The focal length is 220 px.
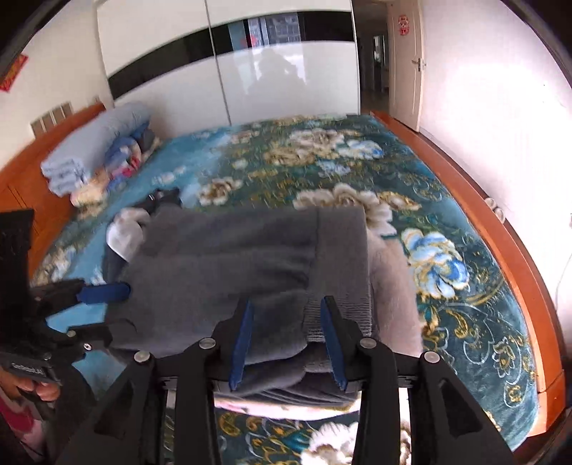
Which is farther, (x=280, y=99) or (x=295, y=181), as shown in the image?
(x=280, y=99)

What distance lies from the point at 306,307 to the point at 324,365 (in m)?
0.04

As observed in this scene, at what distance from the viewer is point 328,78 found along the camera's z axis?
127.7 centimetres

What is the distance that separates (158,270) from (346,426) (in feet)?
1.05

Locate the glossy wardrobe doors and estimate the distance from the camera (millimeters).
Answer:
(286, 82), 1303 millimeters

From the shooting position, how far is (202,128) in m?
1.49

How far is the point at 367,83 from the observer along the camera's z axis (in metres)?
3.33

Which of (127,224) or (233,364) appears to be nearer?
(233,364)

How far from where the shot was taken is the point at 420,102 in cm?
198.7

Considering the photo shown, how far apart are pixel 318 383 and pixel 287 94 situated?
5.725ft

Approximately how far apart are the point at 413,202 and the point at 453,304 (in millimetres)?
320

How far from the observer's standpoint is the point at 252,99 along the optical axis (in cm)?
138.1

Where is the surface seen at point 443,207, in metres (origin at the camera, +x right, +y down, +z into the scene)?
(0.462, -0.110, 0.512)

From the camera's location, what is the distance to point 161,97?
1239 mm

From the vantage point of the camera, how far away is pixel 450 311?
317mm

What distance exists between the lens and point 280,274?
0.513ft

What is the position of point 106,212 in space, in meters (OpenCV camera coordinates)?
(-0.888, -0.163, 0.808)

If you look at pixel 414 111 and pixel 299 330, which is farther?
pixel 414 111
